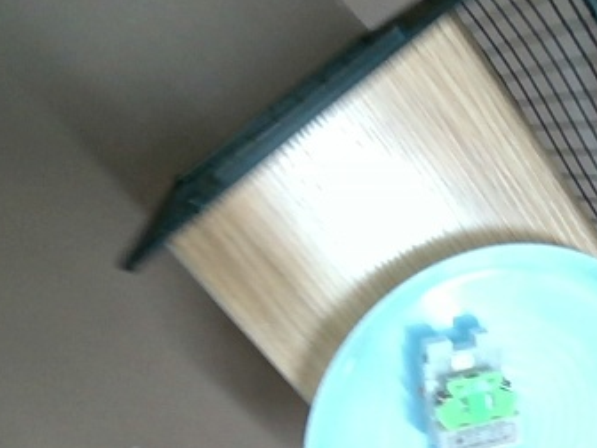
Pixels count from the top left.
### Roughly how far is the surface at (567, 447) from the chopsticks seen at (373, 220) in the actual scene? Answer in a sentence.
I don't see the chopsticks anywhere in the frame.

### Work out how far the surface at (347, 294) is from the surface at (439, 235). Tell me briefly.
Around 4.8 cm.

